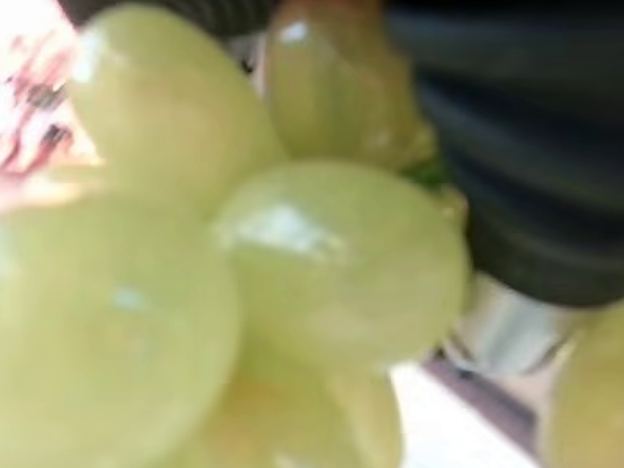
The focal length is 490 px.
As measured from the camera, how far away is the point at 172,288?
64mm

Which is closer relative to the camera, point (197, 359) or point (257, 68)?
point (197, 359)

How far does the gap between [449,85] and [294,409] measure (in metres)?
0.051

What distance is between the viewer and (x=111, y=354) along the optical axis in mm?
59

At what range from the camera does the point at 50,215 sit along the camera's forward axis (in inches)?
2.44

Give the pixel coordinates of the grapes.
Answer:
[127, 338]

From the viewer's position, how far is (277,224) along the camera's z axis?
0.242 feet

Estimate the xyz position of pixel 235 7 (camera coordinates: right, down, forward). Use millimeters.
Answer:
(-13, -38, 86)

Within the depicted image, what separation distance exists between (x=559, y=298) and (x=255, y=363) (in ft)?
0.148

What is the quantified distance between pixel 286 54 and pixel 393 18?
18 mm

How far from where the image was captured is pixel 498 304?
7.5 cm

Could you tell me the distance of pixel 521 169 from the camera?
0.202 feet

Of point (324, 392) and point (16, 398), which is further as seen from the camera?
point (324, 392)

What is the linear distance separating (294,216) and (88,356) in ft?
0.113

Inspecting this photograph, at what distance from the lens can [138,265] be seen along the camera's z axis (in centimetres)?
6.2

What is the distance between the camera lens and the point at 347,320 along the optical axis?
0.073m

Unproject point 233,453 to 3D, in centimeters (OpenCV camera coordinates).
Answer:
(-1.2, 3.5, 7.3)

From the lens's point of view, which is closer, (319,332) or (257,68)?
(319,332)
